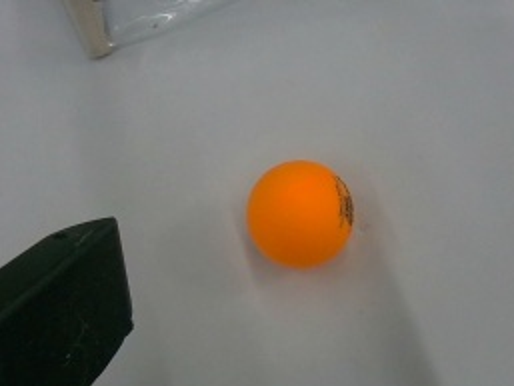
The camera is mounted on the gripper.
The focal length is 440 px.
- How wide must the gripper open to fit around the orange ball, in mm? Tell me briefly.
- Probably around 37 millimeters.
